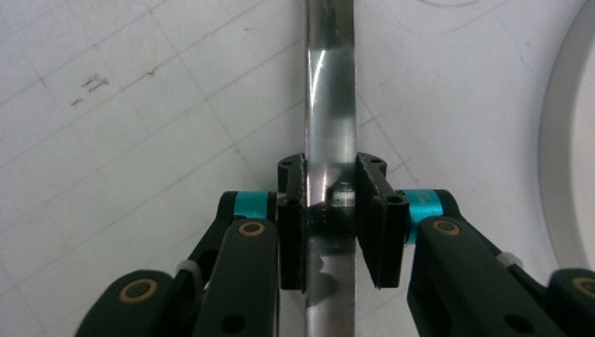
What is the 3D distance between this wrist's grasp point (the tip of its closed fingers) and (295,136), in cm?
2.0

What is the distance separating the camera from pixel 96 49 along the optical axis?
11.1 cm

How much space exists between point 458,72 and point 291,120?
6.4cm

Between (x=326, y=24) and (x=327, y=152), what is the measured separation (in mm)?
40

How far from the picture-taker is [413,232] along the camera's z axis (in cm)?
7.2

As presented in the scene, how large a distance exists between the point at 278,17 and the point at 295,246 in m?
0.084

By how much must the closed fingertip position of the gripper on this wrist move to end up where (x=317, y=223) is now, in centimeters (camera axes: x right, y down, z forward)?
(-0.3, 0.9, -2.6)

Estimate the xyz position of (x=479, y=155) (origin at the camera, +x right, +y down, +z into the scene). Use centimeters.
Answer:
(6.6, -0.5, 11.1)

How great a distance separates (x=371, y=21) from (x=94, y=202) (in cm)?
12.1

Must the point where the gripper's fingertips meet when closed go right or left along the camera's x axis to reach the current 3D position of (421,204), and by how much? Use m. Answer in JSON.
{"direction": "right", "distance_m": 0.021}

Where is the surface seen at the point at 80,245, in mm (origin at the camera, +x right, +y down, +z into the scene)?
(-80, 28, 111)

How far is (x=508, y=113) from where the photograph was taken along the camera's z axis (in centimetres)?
11.1

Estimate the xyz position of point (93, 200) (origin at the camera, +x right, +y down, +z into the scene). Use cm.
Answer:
(-7.5, 1.2, 11.1)

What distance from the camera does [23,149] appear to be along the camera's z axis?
0.365 ft

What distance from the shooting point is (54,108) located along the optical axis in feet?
0.365

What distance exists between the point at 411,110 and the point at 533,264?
0.072 m

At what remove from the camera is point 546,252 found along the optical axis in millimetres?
111

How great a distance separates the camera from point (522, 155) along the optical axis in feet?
0.365

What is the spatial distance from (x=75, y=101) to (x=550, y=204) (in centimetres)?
17.6

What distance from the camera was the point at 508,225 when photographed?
0.111 m

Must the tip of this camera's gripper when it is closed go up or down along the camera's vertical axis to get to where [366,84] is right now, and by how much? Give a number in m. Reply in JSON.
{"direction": "up", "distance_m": 0.037}

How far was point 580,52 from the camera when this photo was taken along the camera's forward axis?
0.341ft
